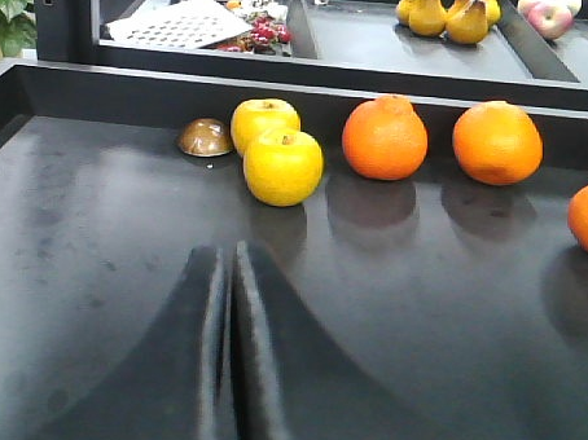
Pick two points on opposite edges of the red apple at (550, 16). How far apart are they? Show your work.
Physical size ≈ 8.6 cm
Endpoints: (537, 4), (565, 31)
Apparent size = √((565 − 537)² + (31 − 4)²) = 39 px
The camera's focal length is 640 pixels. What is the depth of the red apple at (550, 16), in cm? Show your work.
Depth = focal length × physical size ÷ apparent size = 640 × 8.6 ÷ 39 = 141.1 cm
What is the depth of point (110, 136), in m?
0.81
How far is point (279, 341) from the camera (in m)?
0.08
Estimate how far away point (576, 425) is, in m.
0.44
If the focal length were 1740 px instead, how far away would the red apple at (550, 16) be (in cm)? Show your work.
Depth = focal length × physical size ÷ apparent size = 1740 × 8.6 ÷ 39 = 383.7 cm
